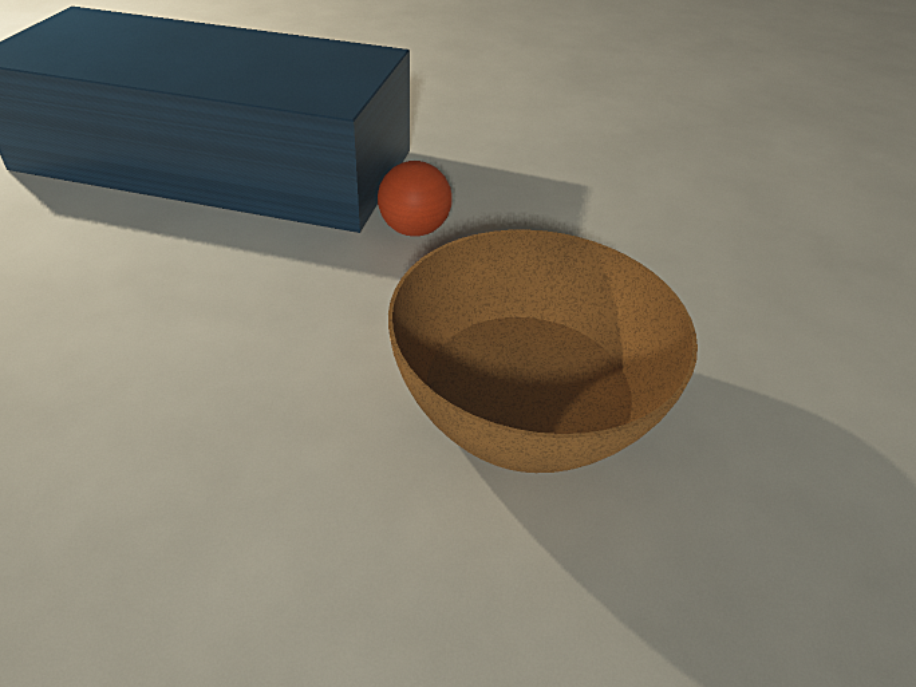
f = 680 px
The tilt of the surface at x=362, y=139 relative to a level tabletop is 90 degrees.
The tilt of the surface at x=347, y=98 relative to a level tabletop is 0 degrees.
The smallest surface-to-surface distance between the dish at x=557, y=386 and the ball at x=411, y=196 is 2.3 inches.
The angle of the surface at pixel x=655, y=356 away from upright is 23 degrees.
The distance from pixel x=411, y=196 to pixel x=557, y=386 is 5.0 inches.
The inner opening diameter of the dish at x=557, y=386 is 4.4 inches.
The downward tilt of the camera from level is 44 degrees.
